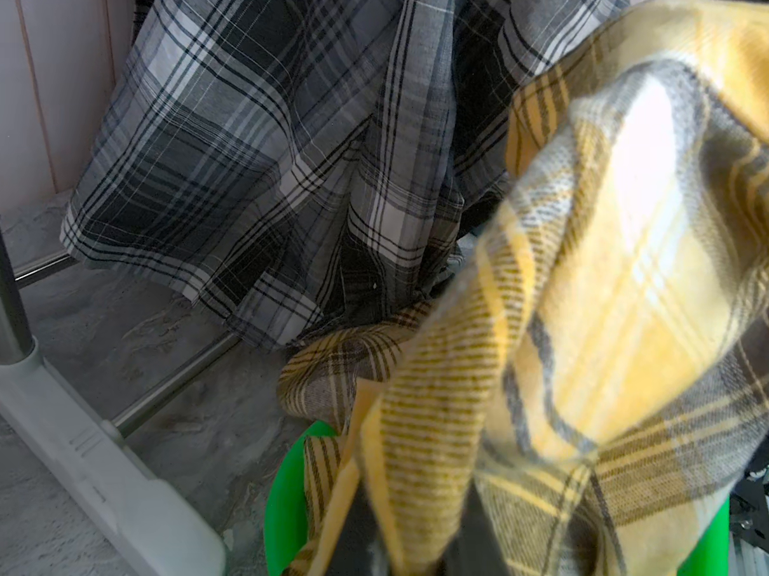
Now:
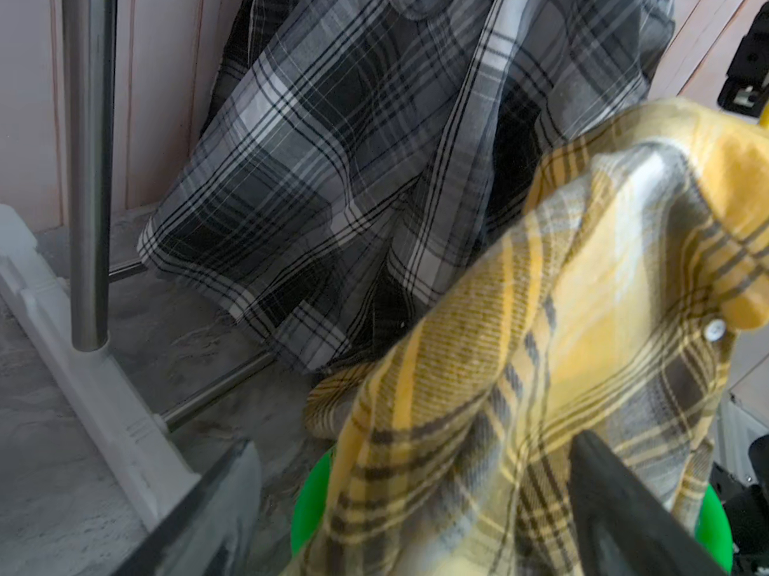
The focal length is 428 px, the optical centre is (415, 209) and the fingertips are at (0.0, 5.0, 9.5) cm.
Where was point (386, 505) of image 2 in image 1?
out of view
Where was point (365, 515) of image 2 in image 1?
out of view
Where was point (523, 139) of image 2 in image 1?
[486, 59]
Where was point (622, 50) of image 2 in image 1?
out of view
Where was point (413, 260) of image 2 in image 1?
[374, 216]
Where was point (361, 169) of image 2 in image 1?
[303, 117]
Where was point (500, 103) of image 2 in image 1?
[454, 16]
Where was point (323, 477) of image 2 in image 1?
[297, 468]
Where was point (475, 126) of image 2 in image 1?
[426, 47]
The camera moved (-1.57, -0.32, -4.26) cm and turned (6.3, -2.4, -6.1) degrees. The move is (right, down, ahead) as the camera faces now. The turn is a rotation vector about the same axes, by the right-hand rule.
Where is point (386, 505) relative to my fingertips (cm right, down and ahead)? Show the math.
Match in image 1: out of view, so can't triangulate
Estimated depth ~ 10.4 cm
Right of the camera ~ -0.7 cm
Down from the camera ~ 6.7 cm
From the fingertips = (right, down, depth) - fingertips = (-0.7, 6.7, 10.4) - (0.0, 5.0, 9.5) = (-0.7, 1.7, 0.9) cm
If I closed now, would that point be between the fingertips? no
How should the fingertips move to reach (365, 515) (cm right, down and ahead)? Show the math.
Match in image 1: out of view, so can't triangulate
Estimated depth ~ 10.4 cm
Right of the camera ~ -1.2 cm
Down from the camera ~ 7.0 cm
From the fingertips = (right, down, depth) - fingertips = (-1.2, 7.0, 10.4) - (0.0, 5.0, 9.5) = (-1.2, 2.0, 0.9) cm
If I closed now, would that point be between the fingertips? no
